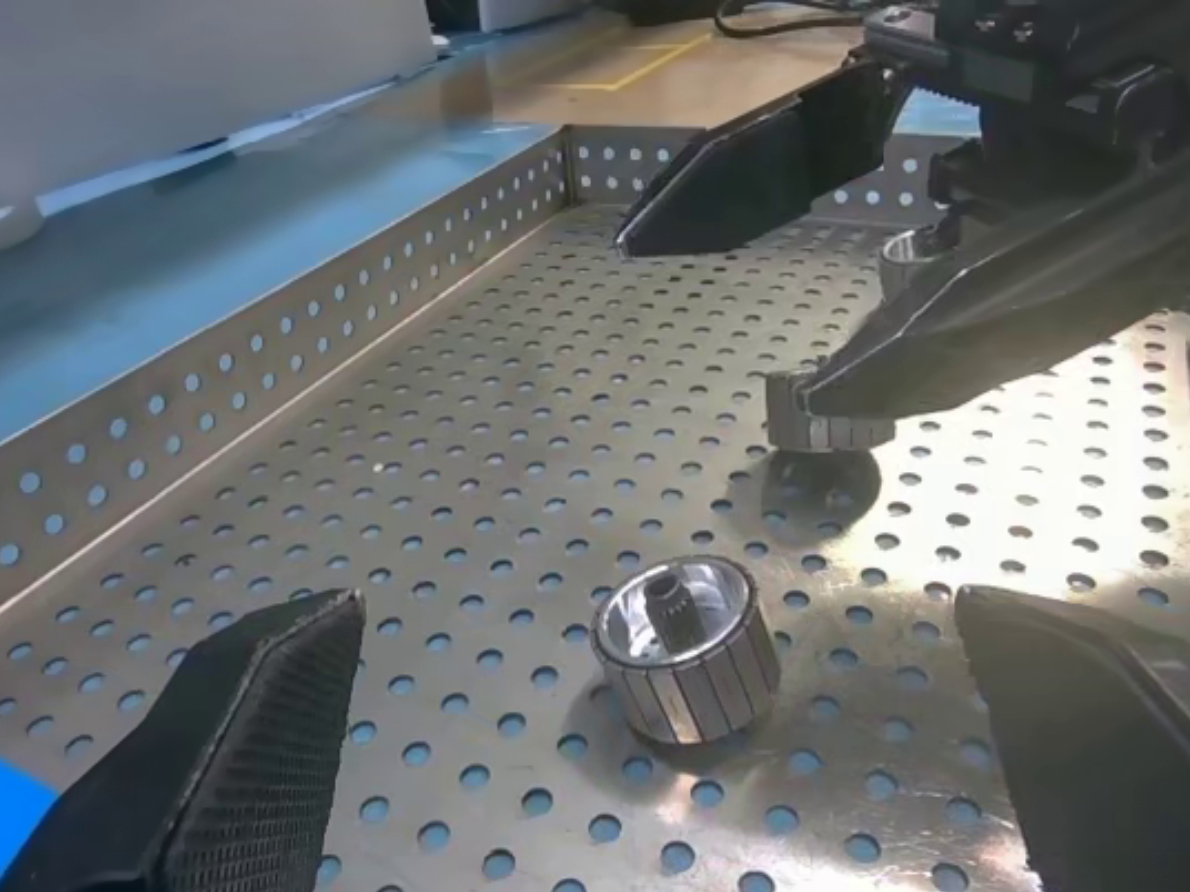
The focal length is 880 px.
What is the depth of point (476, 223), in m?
0.40
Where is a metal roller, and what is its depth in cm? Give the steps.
Position in the image: (684, 649)
Endpoints: (658, 567), (715, 737)
Size in the image = √((715 - 658)² + (737 - 567)²) = 179 px
Real size ≈ 3.7 cm
Depth = focal length · real size / size in the image = 880 · 3.7 / 179 = 18.2 cm
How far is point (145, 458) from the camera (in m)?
0.28
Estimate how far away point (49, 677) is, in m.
0.22
